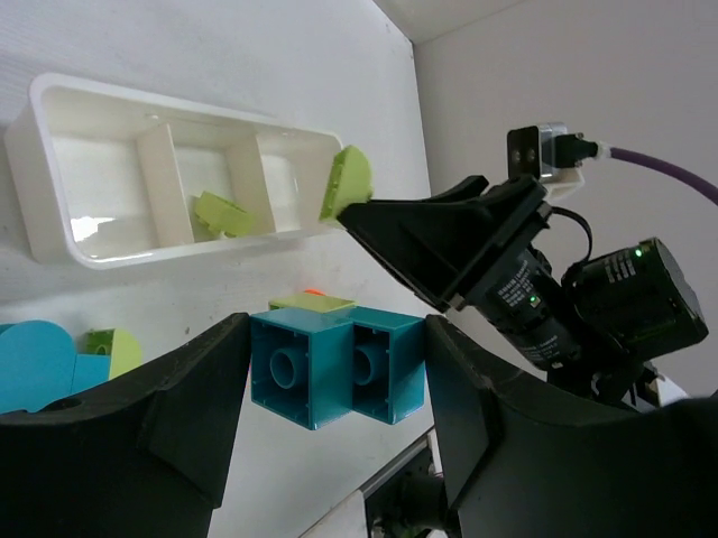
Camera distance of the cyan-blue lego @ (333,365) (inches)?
5.4 inches
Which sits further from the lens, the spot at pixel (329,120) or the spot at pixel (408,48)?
the spot at pixel (408,48)
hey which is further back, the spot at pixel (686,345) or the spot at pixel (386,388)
the spot at pixel (686,345)
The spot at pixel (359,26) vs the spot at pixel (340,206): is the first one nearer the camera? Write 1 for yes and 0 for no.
0
